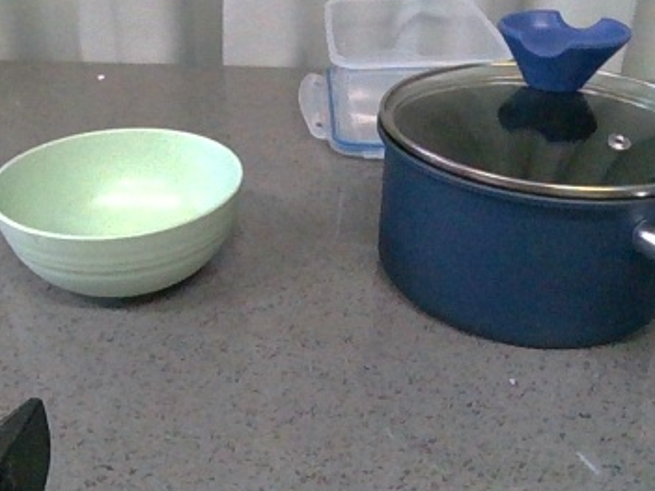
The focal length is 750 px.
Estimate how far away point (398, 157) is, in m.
0.36
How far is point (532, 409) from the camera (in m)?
0.32
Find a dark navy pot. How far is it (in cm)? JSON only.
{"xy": [543, 200], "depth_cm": 31.1}
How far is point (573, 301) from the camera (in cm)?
34.1
